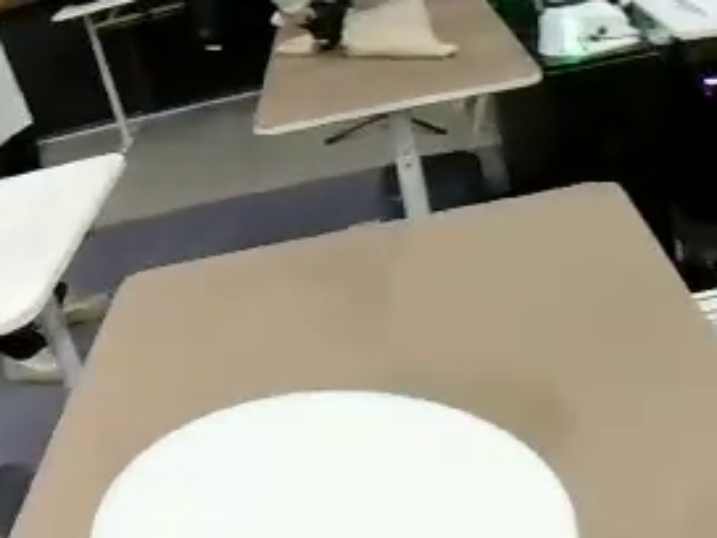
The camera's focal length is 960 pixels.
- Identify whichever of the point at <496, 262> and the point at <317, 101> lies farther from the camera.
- the point at <317, 101>
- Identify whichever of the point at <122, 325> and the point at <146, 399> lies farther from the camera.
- the point at <122, 325>
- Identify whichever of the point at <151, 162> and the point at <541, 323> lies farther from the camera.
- the point at <151, 162>
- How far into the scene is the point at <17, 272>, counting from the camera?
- approximately 1228 mm
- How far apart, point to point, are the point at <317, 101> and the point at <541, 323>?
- approximately 1256 mm
